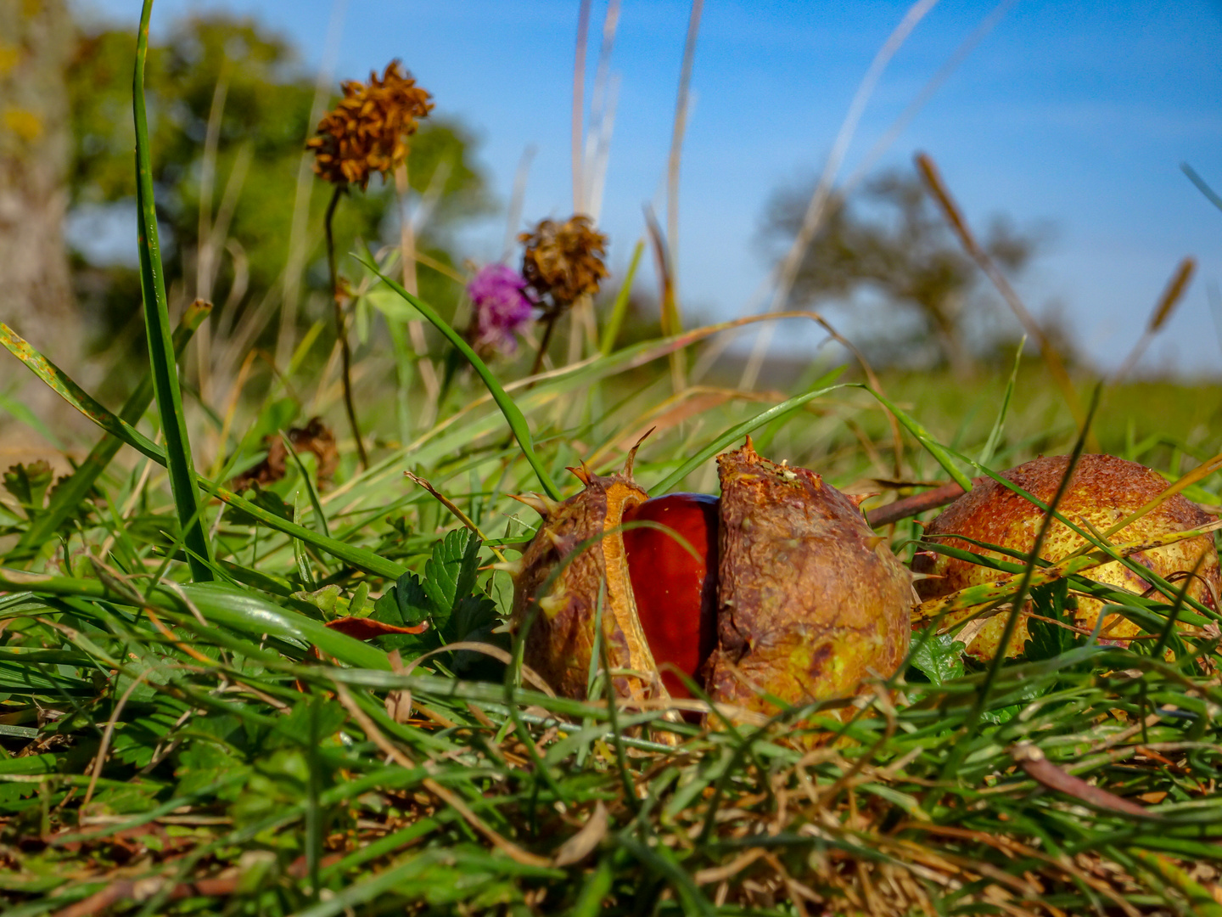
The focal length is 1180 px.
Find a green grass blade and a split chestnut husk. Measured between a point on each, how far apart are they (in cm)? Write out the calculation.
Green grass blade: pixel (104, 445), depth ≈ 21.7 cm
Split chestnut husk: pixel (713, 589), depth ≈ 17.2 cm
Gap in the image plane ≈ 11.0 cm
Depth gap = 21.7 − 17.2 = 4.5 cm
Total distance = √(gap in the image plane² + depth gap²) = √(11.0² + 4.5²) = 11.9 cm
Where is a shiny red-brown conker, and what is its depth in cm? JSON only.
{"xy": [675, 580], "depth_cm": 17.2}
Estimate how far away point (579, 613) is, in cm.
16.6
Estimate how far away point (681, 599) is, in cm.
17.1
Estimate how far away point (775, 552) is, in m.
0.17
